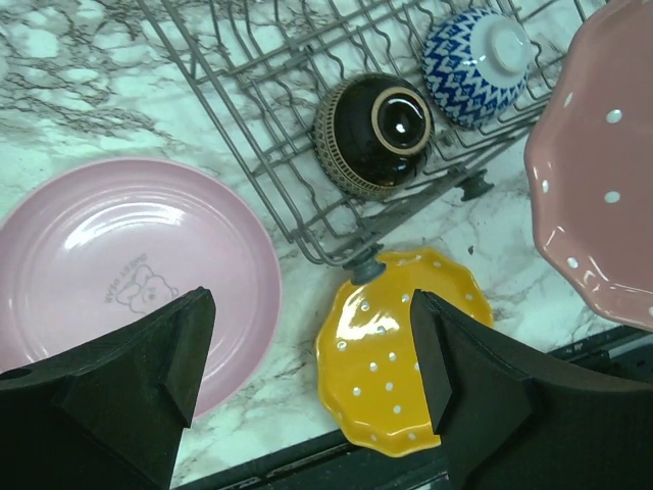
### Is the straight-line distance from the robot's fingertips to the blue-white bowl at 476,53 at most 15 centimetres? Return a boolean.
False

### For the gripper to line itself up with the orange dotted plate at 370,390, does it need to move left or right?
Right

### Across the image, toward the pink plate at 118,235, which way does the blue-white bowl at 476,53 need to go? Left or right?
Left

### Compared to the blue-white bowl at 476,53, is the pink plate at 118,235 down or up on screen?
Down

